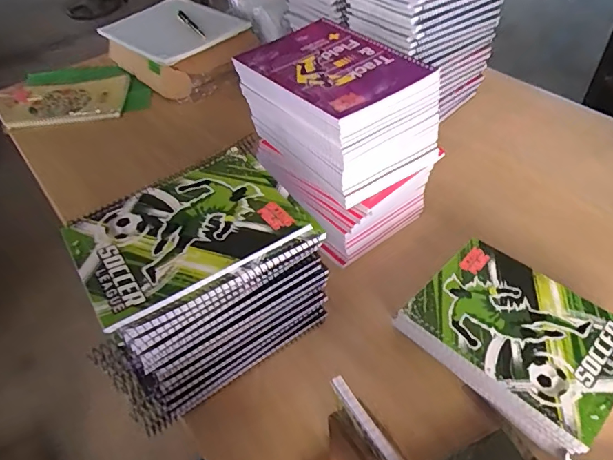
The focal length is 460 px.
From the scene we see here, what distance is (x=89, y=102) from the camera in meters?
1.027

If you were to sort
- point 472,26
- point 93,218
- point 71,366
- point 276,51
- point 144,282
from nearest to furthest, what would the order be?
point 144,282
point 93,218
point 276,51
point 472,26
point 71,366

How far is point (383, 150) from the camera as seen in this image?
537 millimetres

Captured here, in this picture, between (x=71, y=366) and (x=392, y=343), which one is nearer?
(x=392, y=343)

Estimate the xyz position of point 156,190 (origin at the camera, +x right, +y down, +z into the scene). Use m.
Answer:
(-0.161, -0.043, 0.495)

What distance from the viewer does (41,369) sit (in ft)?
5.624

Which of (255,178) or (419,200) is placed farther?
(419,200)

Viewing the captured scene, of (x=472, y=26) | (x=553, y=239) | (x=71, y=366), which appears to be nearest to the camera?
(x=553, y=239)

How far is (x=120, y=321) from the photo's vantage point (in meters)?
0.377

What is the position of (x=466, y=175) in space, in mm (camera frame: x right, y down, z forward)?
(252, -85, 722)

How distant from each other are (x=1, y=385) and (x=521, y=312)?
1895mm

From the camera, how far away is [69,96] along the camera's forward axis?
1.028 m

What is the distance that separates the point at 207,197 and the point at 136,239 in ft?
0.274

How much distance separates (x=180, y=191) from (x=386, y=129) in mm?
240

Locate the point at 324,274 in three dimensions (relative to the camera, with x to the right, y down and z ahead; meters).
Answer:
(0.020, 0.050, 0.513)

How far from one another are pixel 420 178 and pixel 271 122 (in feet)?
0.734

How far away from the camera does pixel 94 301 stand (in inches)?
15.60

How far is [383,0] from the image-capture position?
755 millimetres

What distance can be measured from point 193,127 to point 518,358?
80.4cm

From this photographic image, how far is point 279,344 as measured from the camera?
54.1 cm

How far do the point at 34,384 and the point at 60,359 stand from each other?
0.131 m

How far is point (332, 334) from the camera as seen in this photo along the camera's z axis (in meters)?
0.557

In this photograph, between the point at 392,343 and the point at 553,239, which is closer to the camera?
the point at 392,343
